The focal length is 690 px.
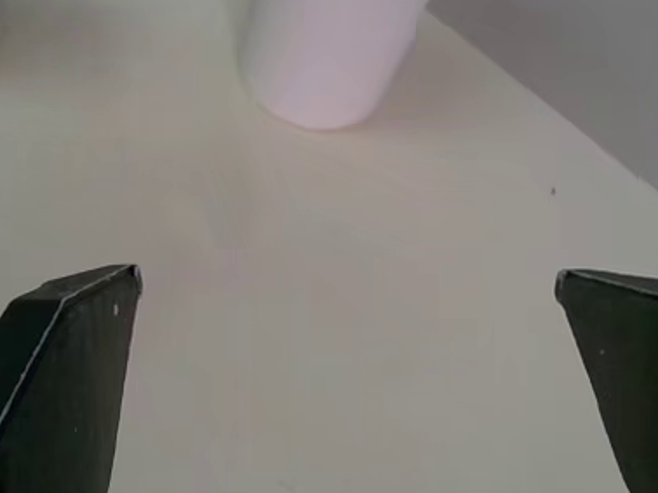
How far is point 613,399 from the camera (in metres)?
0.091

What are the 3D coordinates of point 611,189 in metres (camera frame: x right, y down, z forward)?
(0.160, -0.033, 0.395)

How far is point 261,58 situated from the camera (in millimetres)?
321

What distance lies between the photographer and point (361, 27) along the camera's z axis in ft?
0.969

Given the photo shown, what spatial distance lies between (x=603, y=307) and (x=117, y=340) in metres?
0.066

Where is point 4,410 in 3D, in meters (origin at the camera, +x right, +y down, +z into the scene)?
(-0.029, 0.015, 0.061)

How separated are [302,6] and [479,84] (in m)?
0.153

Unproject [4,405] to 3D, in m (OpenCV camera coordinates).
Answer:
(-0.030, 0.014, 0.062)

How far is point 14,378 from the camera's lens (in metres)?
0.064

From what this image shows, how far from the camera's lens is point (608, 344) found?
0.092 m

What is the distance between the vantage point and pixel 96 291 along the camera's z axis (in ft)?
0.279

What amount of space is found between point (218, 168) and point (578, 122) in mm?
229

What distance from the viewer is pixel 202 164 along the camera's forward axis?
314mm

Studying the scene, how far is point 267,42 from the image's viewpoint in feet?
1.032

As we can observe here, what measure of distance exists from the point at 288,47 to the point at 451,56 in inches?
5.54

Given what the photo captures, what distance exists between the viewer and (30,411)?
64mm
